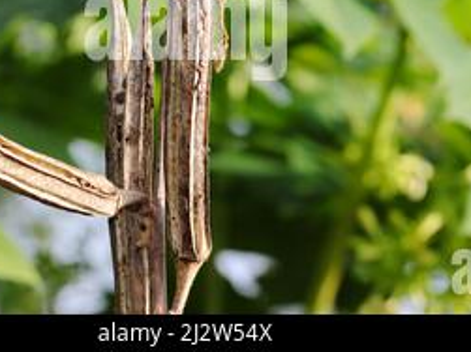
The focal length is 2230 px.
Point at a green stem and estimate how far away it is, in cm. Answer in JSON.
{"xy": [355, 197], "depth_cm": 142.6}
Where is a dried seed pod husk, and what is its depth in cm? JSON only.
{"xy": [184, 92], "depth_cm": 80.9}
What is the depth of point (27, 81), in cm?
157.4
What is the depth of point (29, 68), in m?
1.59
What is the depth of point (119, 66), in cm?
82.5
